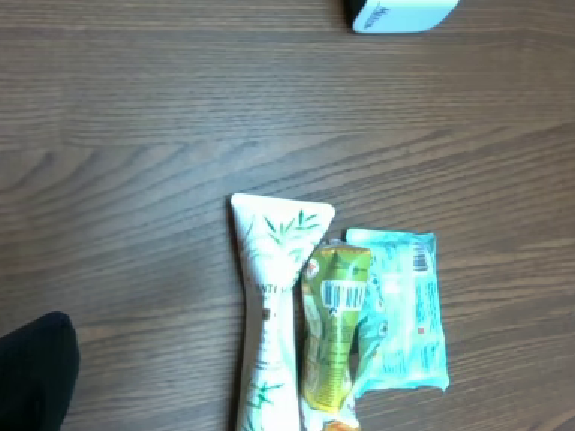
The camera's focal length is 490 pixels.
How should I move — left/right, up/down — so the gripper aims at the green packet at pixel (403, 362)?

right 6.1 centimetres / down 22.3 centimetres

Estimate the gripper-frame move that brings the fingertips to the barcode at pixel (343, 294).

right 1.4 centimetres / down 15.8 centimetres / forward 19.8 centimetres

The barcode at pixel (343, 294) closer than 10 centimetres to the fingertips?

no

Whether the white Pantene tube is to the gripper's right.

no

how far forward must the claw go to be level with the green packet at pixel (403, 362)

19.6 centimetres

